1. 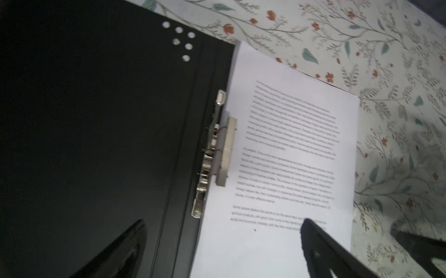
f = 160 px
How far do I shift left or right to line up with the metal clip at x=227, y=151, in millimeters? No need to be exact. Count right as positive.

6

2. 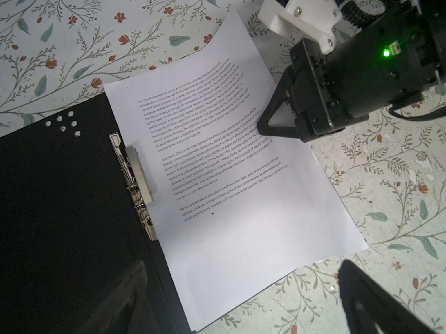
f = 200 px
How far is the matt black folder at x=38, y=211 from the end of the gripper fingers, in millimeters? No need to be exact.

282

